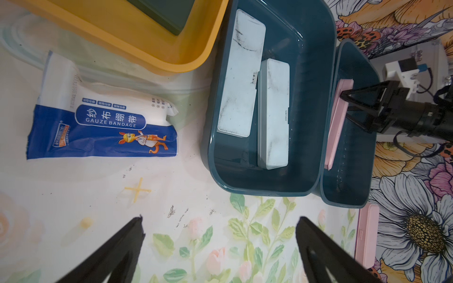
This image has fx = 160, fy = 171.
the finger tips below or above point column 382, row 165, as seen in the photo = Below.
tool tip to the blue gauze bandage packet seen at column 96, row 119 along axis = 9 cm.
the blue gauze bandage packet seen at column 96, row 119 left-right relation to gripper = Left.
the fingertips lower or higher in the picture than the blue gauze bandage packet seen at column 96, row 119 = Lower.
